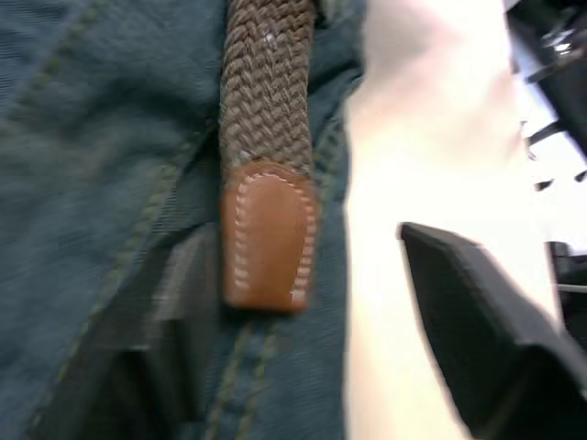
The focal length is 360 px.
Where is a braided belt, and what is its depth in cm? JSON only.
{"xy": [270, 205], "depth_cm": 9.3}
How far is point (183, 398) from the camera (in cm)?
6.3
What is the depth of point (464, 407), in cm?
6.6
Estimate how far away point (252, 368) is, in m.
0.09
